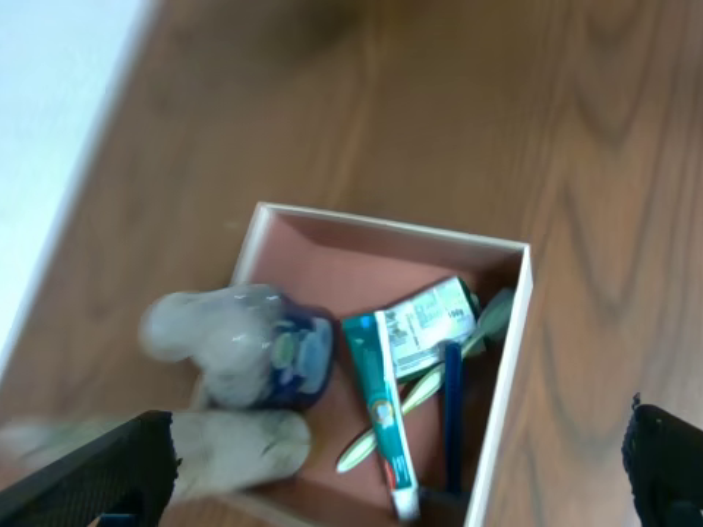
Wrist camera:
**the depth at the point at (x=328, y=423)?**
Roughly 380 mm

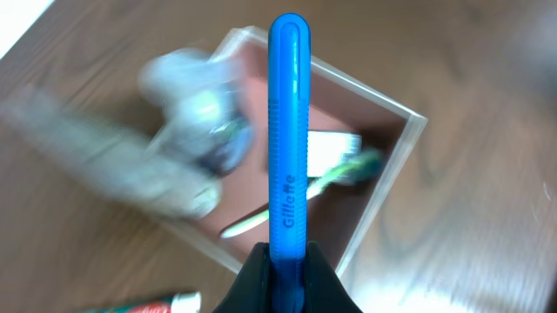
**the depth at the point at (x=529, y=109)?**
Roughly 336 mm

